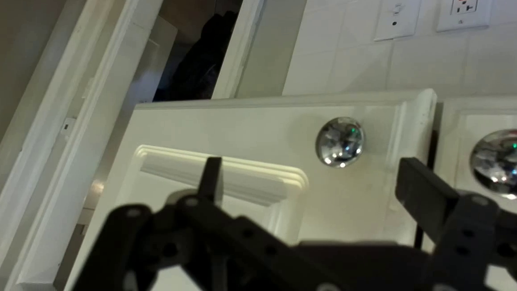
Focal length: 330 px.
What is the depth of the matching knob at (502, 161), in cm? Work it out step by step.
Physical size ≈ 3.0 cm
Edges: (502, 130), (502, 196)
Apparent size = 196 - 130 = 66 px
Distance from the camera = focal length · physical size / apparent size = 330 · 3.0 / 66 = 15.0 cm
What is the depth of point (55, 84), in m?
1.734
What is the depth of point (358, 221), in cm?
18.4
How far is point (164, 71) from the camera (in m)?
3.359
